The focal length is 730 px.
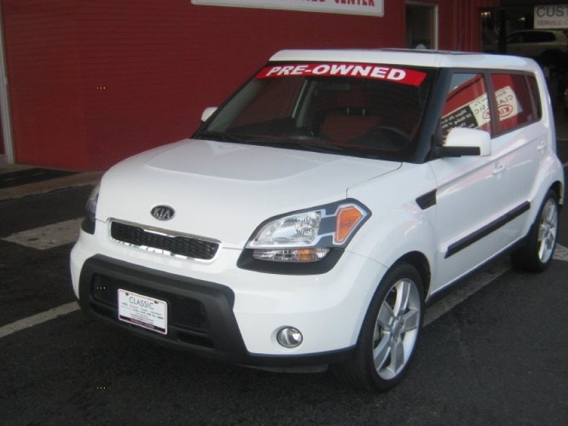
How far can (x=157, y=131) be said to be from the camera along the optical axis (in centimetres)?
1113

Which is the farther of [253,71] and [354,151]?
[253,71]

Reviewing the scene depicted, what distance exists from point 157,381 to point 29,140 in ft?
25.6

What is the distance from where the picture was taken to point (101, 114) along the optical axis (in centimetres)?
1026

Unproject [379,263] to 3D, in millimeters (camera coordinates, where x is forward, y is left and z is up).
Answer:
(3419, -447, -237)

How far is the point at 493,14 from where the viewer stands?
26881 millimetres

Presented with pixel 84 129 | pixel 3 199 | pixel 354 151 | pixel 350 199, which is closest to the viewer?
pixel 350 199

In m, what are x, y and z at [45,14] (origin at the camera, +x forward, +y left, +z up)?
(10.08, 3.24, 2.71)

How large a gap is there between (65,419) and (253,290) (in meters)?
1.11

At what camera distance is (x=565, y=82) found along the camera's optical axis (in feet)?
85.7

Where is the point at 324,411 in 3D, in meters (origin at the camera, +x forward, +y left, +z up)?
(3.54, -0.20, -0.96)

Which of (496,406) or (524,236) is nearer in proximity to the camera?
(496,406)

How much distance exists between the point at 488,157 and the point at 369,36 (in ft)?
36.5

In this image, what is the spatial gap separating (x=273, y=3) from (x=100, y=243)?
32.5 ft

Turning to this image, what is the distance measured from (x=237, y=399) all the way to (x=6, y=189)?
6361mm

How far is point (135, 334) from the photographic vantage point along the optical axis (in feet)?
11.6

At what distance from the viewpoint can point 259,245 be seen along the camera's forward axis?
10.8ft

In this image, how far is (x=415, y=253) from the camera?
12.3 feet

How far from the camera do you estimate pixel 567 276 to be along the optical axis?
18.8ft

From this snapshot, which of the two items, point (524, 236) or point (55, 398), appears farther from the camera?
point (524, 236)

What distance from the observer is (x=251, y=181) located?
3.58m

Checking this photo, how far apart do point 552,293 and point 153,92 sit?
7.26 metres

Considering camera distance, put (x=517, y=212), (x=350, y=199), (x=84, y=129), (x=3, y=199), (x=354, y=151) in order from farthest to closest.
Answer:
(x=84, y=129) > (x=3, y=199) > (x=517, y=212) > (x=354, y=151) > (x=350, y=199)
